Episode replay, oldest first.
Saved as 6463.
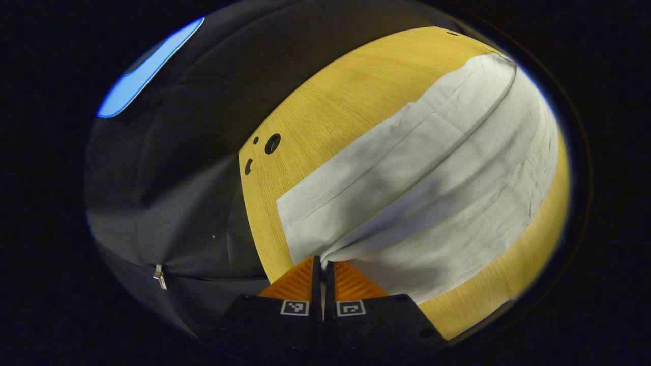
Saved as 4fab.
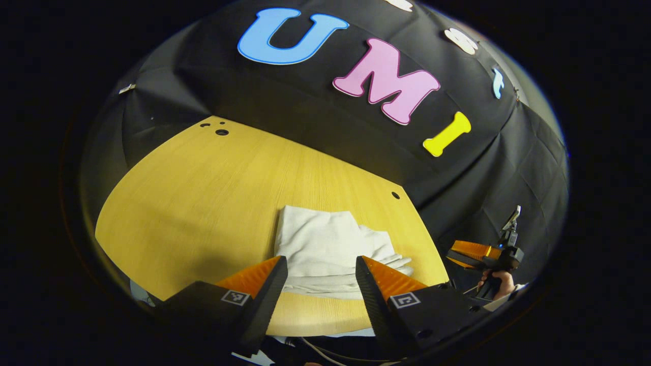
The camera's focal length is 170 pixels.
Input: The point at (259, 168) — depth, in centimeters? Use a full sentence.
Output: From the viewpoint of this photo, the point at (259, 168) is 46.3 cm away.
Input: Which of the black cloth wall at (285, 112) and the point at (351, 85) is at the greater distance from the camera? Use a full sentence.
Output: Comparing the point at (351, 85) and the black cloth wall at (285, 112), the more distant object is the black cloth wall at (285, 112).
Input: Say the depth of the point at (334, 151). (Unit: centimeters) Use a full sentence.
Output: From the viewpoint of this photo, the point at (334, 151) is 68.3 cm away.
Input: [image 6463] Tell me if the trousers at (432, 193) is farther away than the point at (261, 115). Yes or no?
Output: No
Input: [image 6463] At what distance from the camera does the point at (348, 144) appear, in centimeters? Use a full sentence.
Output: By my estimate, the point at (348, 144) is 21.5 cm from the camera.
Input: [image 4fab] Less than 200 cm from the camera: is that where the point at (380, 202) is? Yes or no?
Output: Yes
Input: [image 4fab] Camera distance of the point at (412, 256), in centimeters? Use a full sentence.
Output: The z-distance from the camera to the point at (412, 256) is 46.1 cm.
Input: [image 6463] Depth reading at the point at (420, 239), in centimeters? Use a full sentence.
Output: Seen from the camera, the point at (420, 239) lies at a depth of 13.0 cm.
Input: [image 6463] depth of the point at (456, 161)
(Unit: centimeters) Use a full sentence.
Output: By my estimate, the point at (456, 161) is 12.3 cm from the camera.
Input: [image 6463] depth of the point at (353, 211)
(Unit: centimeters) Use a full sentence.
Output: The range from the camera to the point at (353, 211) is 18.6 cm.
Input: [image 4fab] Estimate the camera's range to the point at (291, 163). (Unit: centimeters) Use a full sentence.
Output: Relative to the camera, the point at (291, 163) sits at a depth of 55.2 cm.
